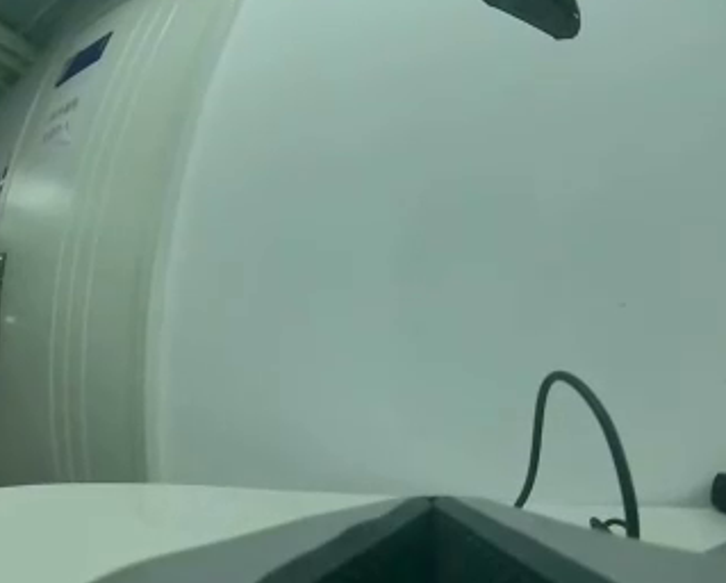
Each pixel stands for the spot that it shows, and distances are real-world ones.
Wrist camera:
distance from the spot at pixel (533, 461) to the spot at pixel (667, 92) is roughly 528 mm
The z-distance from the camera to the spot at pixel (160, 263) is 608 mm.
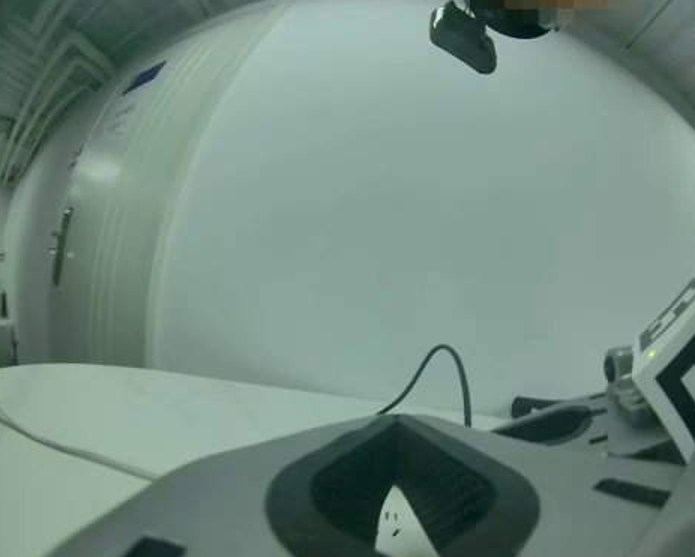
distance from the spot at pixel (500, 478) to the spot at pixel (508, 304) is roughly 395 mm
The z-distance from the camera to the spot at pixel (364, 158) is 443 mm.
